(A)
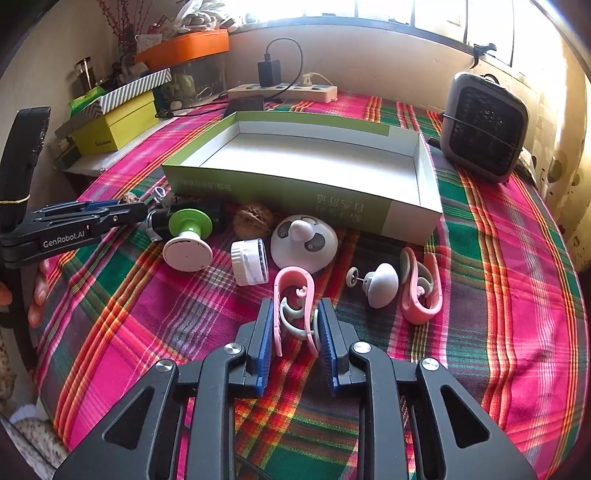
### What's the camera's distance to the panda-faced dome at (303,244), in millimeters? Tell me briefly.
137 mm from the camera.

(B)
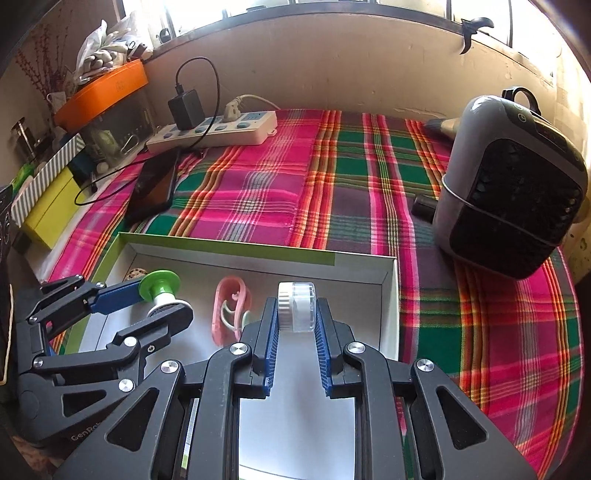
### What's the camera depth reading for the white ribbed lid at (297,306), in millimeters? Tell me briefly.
It's roughly 107 mm from the lens.

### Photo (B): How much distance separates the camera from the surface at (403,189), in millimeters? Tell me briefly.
I'd say 214 mm.

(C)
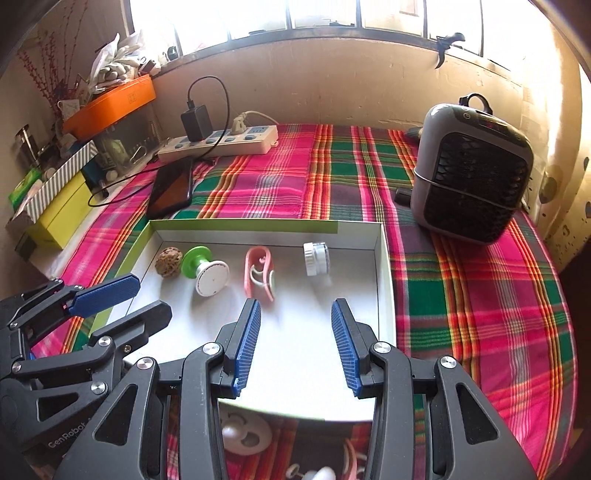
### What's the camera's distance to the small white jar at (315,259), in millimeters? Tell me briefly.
Maybe 175 mm.

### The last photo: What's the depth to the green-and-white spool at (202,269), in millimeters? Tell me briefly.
Maybe 166 mm.

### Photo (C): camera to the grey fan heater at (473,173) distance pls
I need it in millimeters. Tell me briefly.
Roughly 140 mm.

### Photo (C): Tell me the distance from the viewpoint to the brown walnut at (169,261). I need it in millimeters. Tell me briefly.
I'd say 189 mm.

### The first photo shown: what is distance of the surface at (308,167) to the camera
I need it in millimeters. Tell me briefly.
Looks like 221 mm.

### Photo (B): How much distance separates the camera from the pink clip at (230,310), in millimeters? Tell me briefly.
Maybe 142 mm.

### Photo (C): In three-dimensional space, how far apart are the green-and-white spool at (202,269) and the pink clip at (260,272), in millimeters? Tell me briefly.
About 47 mm.

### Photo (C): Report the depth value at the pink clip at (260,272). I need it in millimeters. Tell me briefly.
Maybe 185 mm.

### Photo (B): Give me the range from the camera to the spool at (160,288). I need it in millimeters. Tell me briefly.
137 mm.

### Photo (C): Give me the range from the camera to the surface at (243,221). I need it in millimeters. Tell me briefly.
198 mm or so.

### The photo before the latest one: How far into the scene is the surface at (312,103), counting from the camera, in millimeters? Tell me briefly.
Looks like 378 mm.

